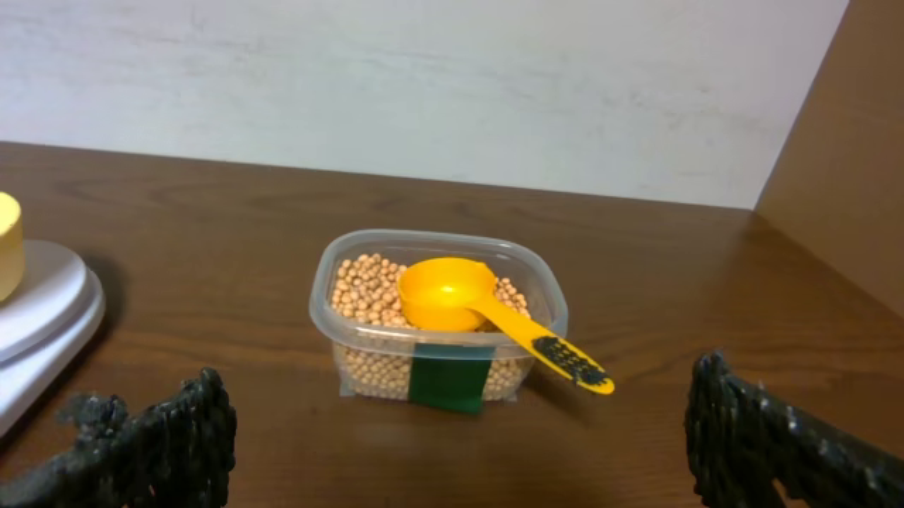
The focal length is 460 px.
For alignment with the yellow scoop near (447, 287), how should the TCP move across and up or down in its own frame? 0.2 cm left, 7.8 cm down.
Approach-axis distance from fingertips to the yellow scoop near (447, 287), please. About 19.8 cm.
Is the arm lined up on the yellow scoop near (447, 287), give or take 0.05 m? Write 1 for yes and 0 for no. 0
